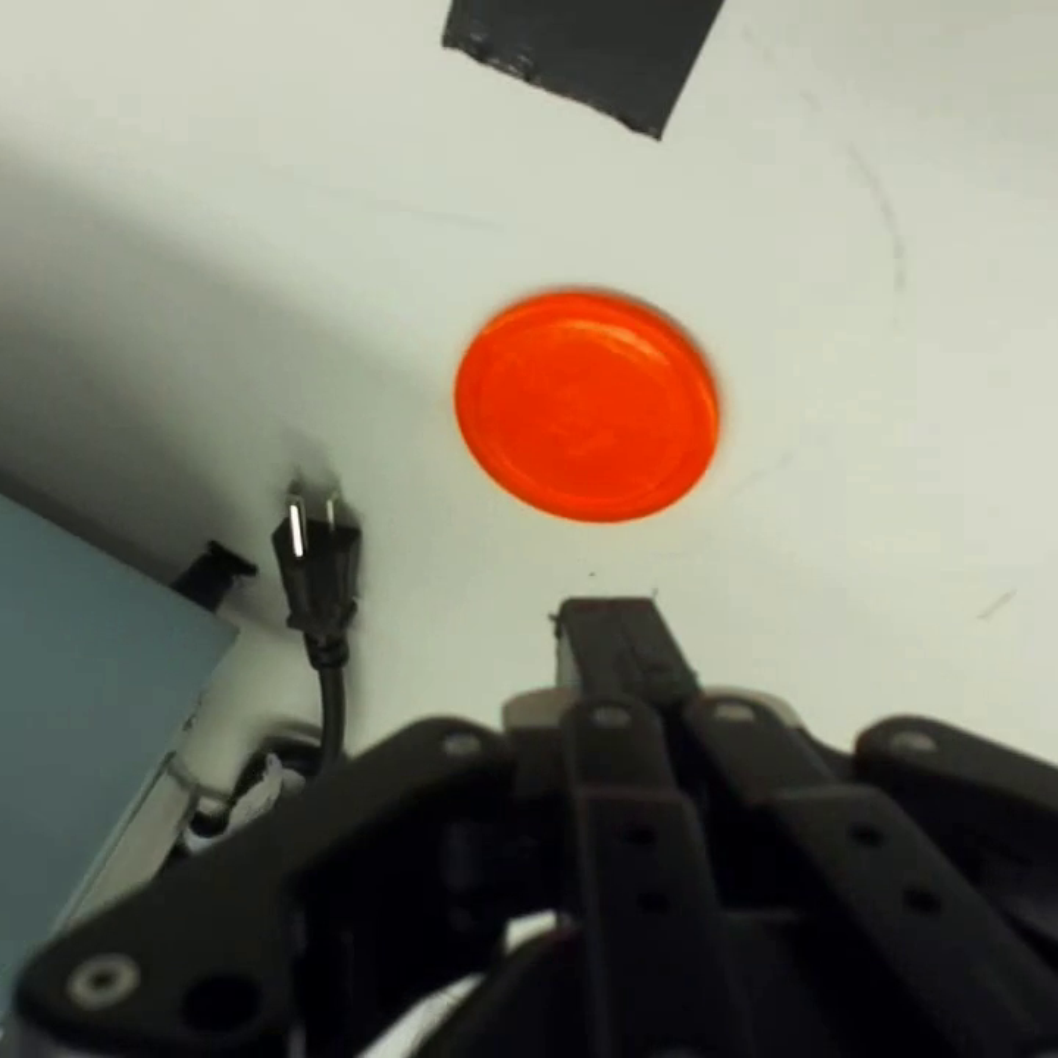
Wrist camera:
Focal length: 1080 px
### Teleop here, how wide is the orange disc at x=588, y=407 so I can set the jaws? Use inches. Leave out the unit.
2.6

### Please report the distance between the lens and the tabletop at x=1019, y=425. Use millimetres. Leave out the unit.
240

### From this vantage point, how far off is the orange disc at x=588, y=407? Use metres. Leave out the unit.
0.272

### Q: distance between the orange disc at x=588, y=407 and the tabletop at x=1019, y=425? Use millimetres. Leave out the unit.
96

